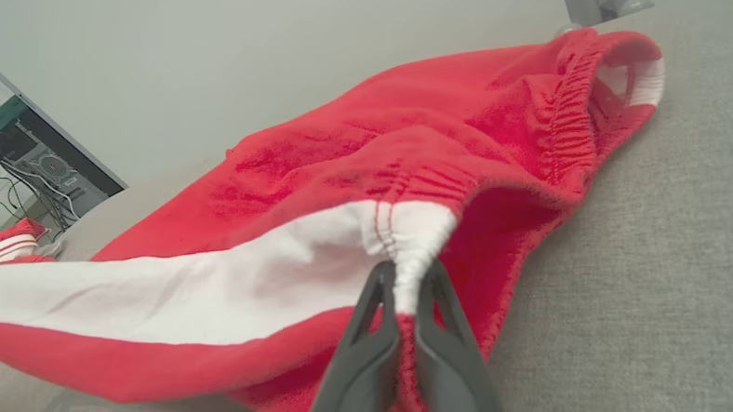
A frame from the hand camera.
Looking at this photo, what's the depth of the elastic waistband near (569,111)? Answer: Approx. 6.8 inches.
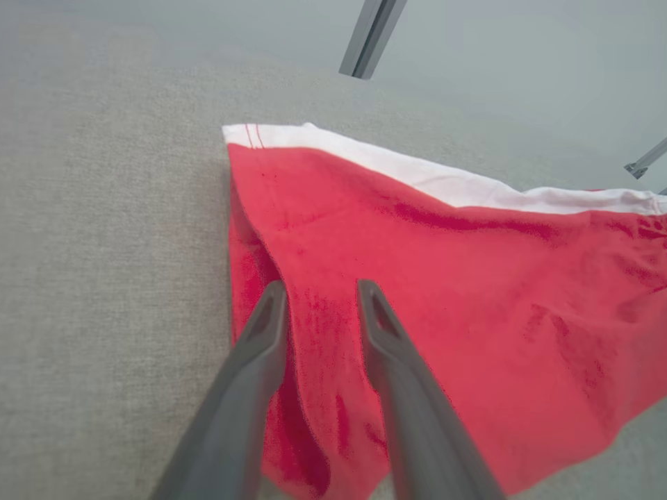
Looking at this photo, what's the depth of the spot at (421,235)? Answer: Approx. 7.9 inches.
